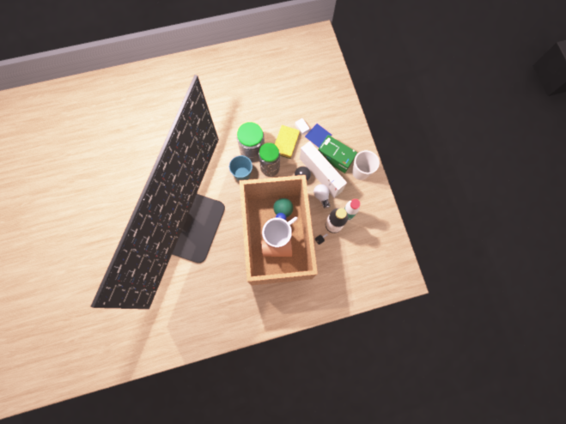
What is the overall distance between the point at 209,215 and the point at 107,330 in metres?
0.476

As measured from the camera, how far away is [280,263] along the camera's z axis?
1.257 m

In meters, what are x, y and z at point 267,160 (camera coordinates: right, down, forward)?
(-0.049, -0.160, 1.200)

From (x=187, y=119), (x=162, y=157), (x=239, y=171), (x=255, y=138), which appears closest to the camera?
(x=162, y=157)

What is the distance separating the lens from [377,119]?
87.97 inches

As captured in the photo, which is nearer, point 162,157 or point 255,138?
point 162,157

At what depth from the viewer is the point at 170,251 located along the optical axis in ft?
3.734

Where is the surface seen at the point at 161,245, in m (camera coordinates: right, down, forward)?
(-0.331, 0.090, 1.048)

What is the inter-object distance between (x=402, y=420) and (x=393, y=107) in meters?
1.682

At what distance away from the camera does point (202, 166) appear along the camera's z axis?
1.174 meters

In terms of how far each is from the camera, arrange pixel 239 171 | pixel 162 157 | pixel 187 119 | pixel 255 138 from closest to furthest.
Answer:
pixel 162 157 → pixel 187 119 → pixel 255 138 → pixel 239 171

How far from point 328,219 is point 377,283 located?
0.271 m

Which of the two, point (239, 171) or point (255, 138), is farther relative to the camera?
point (239, 171)

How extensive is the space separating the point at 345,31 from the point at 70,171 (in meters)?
1.832

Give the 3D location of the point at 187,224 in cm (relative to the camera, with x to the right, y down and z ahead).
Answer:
(-31.1, 4.1, 125.2)

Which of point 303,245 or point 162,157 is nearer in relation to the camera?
point 162,157

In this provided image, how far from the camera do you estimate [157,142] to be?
1361 mm

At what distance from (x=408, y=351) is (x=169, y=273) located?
1.298 metres

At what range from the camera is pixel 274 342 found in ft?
6.260

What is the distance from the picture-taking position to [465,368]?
6.206 feet

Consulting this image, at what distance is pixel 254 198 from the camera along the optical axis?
1.303 meters

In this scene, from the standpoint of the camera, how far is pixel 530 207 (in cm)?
211.4

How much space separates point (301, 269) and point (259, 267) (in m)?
0.138
